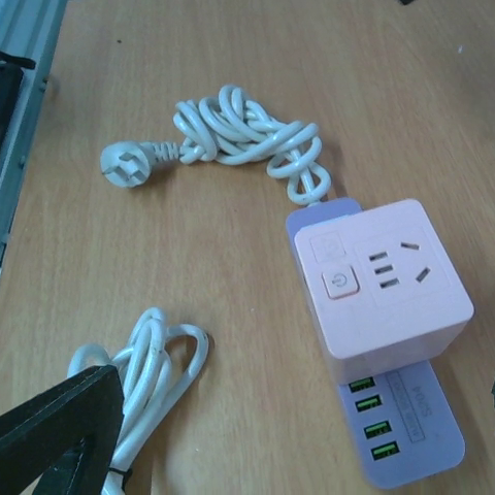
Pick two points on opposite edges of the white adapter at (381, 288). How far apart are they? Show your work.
Actual size ≈ 5.9 cm
Opposite edges: (311, 309), (453, 268)
Size in the image = √((453 − 311)² + (309 − 268)²) = 148 px
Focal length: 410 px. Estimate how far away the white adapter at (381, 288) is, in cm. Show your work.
Distance = focal length × actual size ÷ size in the image = 410 × 5.9 ÷ 148 = 16.3 cm
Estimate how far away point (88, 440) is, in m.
0.082
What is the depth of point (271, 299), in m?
0.260
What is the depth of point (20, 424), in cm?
6.5
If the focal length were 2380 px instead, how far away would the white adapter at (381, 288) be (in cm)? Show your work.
Distance = focal length × actual size ÷ size in the image = 2380 × 5.9 ÷ 148 = 94.9 cm
